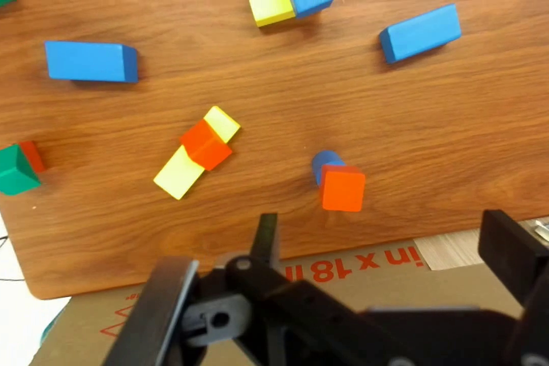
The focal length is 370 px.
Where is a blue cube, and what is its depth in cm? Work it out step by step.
Pixel: (79, 60)
Endpoints: (90, 80), (92, 42)
Size in pixels = sqrt((92 - 90)^2 + (80 - 42)^2) = 38 px
Real size: about 2.9 cm
Depth = focal length * real size / size in pixels = 370 * 2.9 / 38 = 28.2 cm
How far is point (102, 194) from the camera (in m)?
0.350
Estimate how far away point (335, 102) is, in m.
0.342
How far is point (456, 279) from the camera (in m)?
0.314
